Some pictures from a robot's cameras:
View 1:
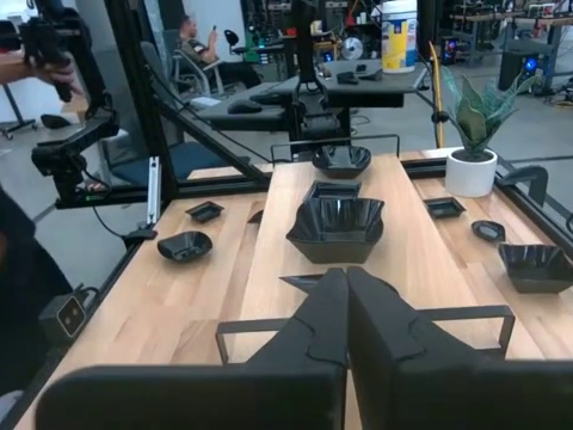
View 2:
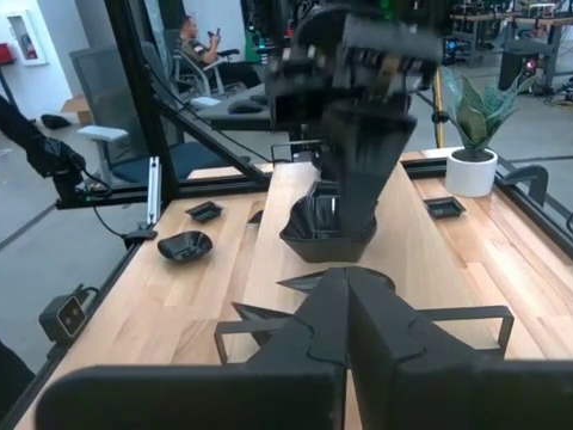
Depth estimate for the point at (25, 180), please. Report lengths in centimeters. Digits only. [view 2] 361.3
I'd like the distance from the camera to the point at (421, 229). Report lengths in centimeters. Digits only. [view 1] 41.2
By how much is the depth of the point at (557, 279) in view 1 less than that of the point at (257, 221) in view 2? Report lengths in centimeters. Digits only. 28.7
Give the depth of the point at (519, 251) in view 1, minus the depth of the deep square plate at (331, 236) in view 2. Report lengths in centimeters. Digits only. 16.6
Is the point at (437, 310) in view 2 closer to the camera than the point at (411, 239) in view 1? yes
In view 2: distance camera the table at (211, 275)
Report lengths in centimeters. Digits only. 63.8
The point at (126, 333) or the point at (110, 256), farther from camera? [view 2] point at (110, 256)
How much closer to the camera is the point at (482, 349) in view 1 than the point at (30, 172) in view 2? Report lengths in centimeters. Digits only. 353.4
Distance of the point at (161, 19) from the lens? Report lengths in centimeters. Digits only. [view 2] 489.9
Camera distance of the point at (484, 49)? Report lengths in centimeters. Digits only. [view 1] 534.5
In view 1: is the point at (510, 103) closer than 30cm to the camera no
